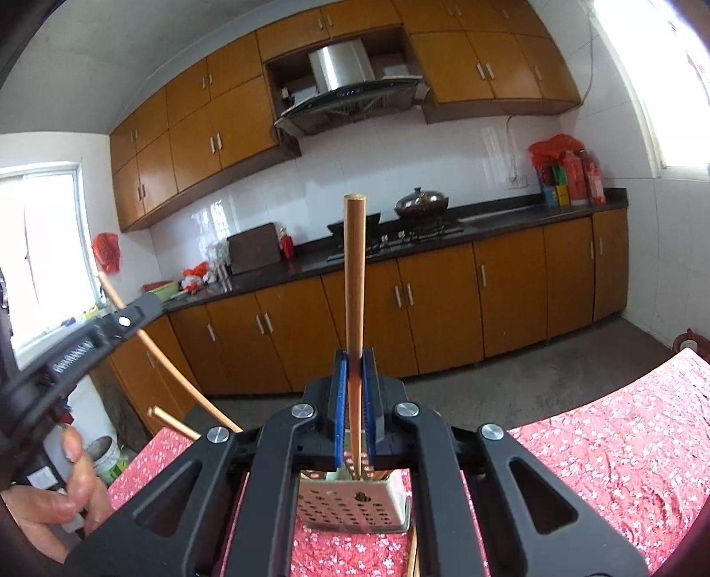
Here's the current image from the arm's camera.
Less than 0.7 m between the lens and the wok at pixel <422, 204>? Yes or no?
No
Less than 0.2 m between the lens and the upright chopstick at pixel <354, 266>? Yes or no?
Yes
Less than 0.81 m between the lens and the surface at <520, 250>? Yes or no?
No
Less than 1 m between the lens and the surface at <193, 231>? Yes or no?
No
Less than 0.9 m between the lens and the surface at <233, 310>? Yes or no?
No
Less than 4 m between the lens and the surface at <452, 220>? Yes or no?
Yes
